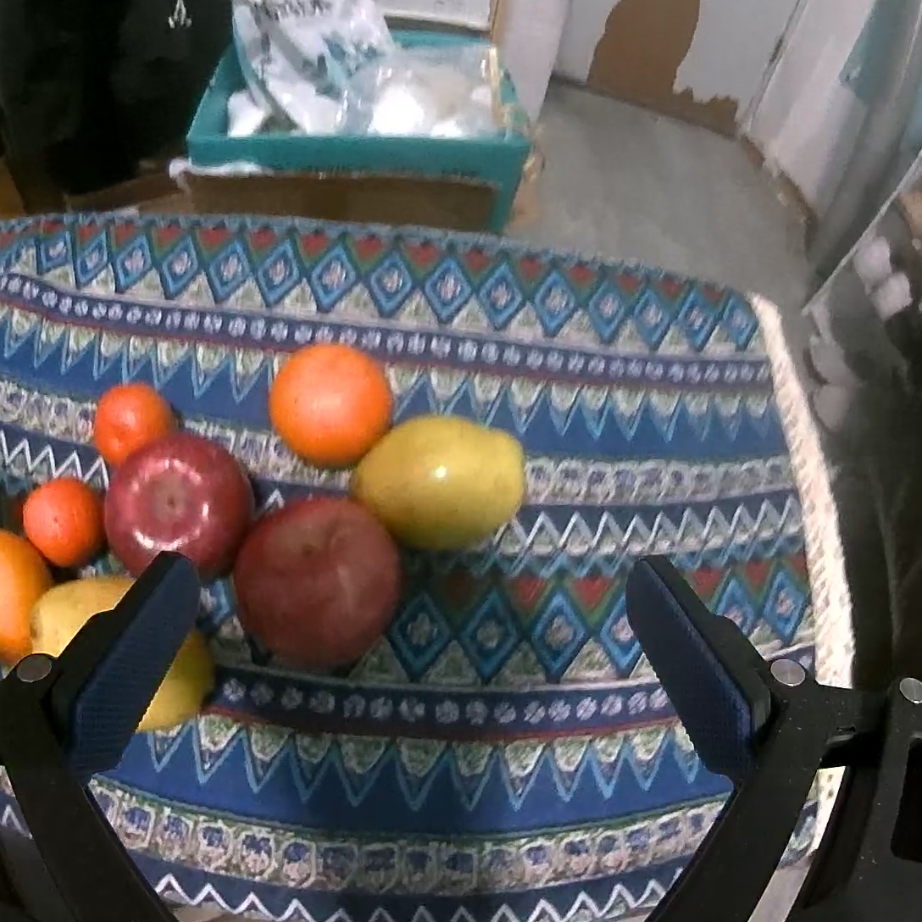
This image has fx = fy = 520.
- If the photo were rotated 90 degrees clockwise, which would be further right: the red apple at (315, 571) or the orange at (330, 396)?
= the orange
- If the photo were a map with north at the top, would the orange at (330, 396) be south of the red apple?
= no
